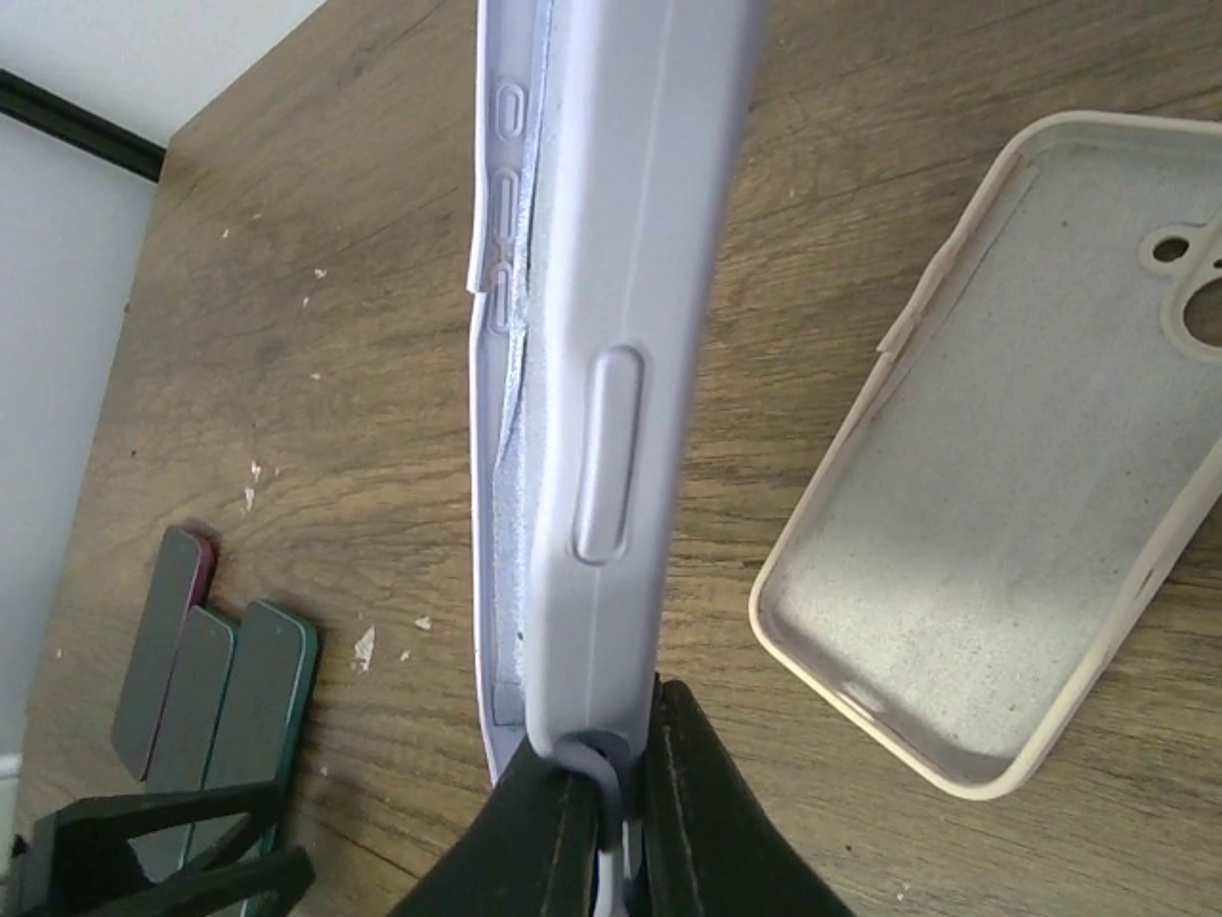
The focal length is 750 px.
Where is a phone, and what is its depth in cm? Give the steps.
Position in the image: (184, 558)
Opposite edges: (126, 767), (192, 534)
Span in pixels = sqrt((192 - 126)^2 + (767 - 534)^2) = 242 px
True span ≈ 14.9 cm
Distance = focal length * true span / span in pixels = 750 * 14.9 / 242 = 46.2 cm
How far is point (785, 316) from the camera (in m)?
0.227
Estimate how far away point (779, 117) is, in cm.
24.6
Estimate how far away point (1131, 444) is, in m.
0.161
